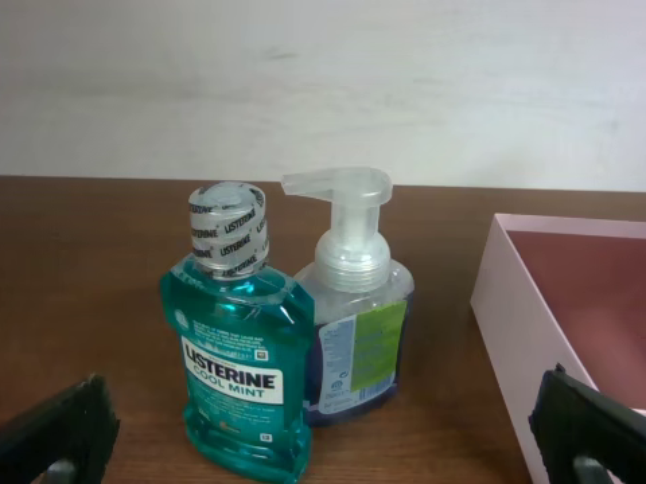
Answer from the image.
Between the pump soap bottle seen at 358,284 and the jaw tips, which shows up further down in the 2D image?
The jaw tips

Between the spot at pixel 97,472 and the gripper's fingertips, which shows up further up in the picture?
The gripper's fingertips

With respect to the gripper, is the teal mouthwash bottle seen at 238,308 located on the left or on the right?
Left

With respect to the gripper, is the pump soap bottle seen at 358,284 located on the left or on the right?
Right

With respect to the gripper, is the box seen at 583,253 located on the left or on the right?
Right

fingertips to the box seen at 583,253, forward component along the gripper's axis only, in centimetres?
24.8 centimetres

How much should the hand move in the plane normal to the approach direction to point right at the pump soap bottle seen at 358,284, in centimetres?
Right by 1.7 centimetres and down by 4.9 centimetres

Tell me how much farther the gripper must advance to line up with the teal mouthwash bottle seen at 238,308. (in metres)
0.084 metres

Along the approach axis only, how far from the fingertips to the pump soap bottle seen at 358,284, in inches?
5.0 inches

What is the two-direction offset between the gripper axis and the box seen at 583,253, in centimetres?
Right by 21.1 centimetres and down by 9.3 centimetres

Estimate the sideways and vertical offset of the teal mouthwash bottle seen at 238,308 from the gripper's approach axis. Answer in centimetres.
Left by 3.7 centimetres and down by 3.5 centimetres

